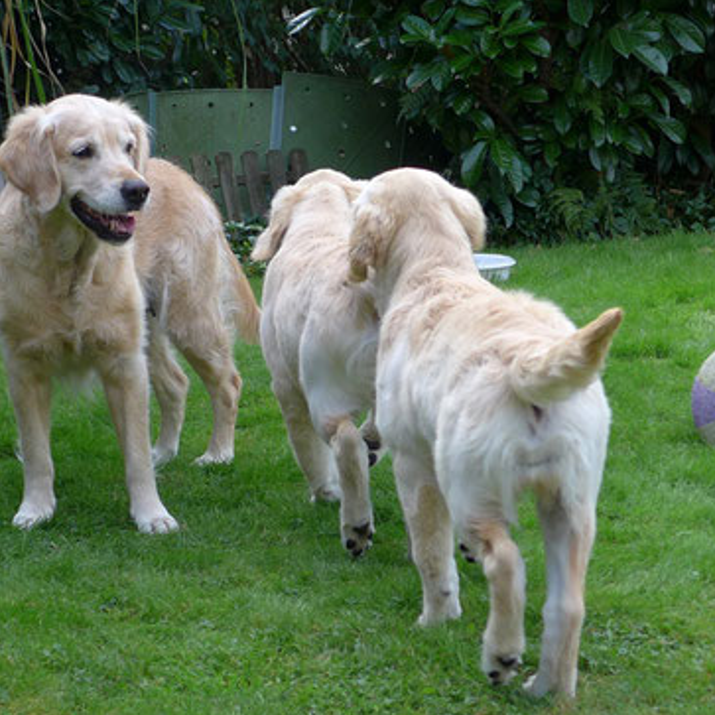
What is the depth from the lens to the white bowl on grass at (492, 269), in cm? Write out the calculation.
Opposite edges: (475, 264), (516, 264)
Physical size parallel to the image plane ≈ 27.3 cm
Size in pixels = 516 − 475 = 41 px
Focal length ≈ 1330 px
Depth = focal length × physical size ÷ size in pixels = 1330 × 27.3 ÷ 41 = 885.6 cm
